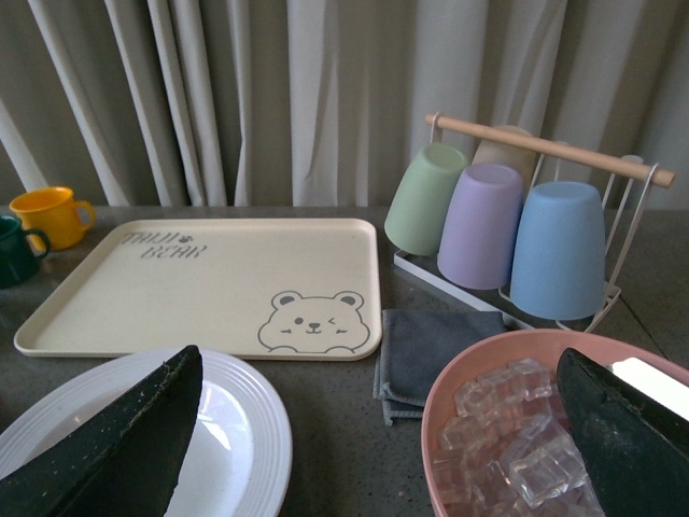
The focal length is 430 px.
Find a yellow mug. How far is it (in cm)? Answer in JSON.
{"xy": [48, 209], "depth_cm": 56.2}
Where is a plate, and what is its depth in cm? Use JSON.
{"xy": [238, 460], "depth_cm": 32.0}
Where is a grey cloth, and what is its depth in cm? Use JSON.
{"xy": [422, 339], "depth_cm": 41.2}
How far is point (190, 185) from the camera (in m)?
0.686
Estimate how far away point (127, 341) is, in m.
0.439
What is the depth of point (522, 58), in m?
0.531
